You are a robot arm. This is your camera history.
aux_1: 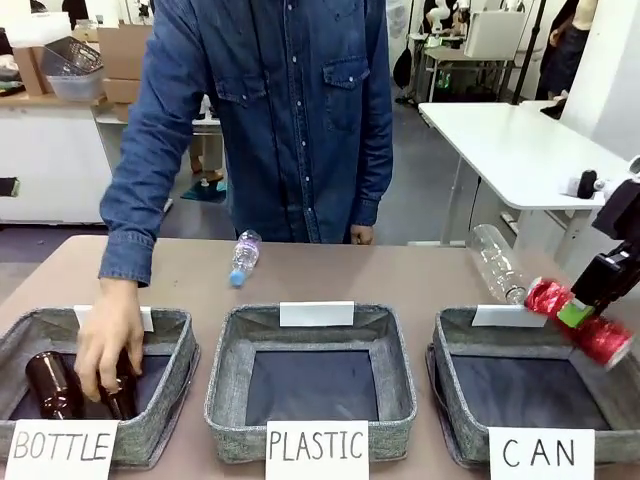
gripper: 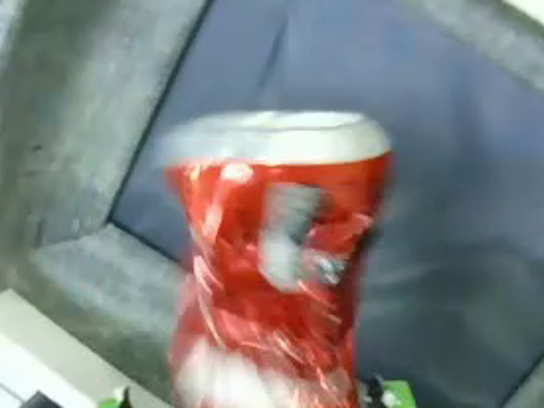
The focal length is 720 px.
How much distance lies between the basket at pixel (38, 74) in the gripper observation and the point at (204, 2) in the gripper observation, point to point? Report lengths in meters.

0.072

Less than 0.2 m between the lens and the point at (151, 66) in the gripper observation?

Nope

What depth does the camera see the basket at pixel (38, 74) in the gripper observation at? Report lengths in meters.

0.259

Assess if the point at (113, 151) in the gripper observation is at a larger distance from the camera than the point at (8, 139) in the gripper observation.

Yep

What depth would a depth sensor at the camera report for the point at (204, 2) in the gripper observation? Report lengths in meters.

0.283

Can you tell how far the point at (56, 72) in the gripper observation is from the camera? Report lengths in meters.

0.268

